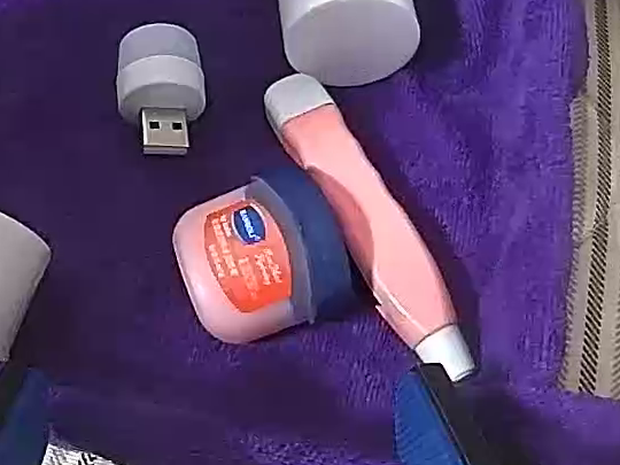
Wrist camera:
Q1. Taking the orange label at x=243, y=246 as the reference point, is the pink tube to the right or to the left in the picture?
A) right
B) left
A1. A

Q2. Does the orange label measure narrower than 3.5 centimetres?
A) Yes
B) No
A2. A

